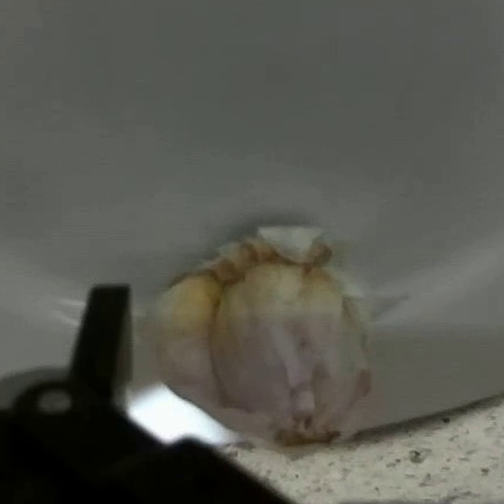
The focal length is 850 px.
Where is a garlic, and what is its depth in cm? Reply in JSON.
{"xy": [272, 349], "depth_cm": 17.9}
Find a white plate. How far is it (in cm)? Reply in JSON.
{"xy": [261, 37], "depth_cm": 15.1}
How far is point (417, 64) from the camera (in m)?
0.158
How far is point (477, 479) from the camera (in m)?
0.308
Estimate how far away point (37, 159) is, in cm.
16.8
